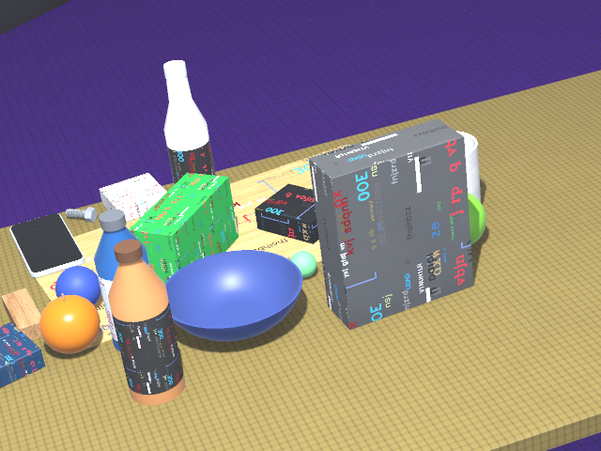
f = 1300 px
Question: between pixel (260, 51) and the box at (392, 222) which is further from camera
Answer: Pixel (260, 51).

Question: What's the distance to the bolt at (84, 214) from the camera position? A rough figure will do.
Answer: Maybe 1.9m.

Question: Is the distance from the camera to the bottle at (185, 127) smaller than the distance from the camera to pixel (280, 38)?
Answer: Yep.

